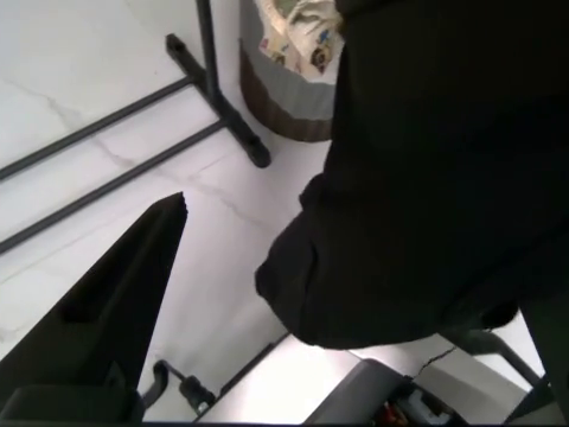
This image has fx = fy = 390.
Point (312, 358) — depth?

494 mm

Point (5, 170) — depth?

795 mm

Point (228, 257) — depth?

788 mm

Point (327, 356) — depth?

498 mm

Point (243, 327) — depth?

743 mm

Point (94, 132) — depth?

853 mm

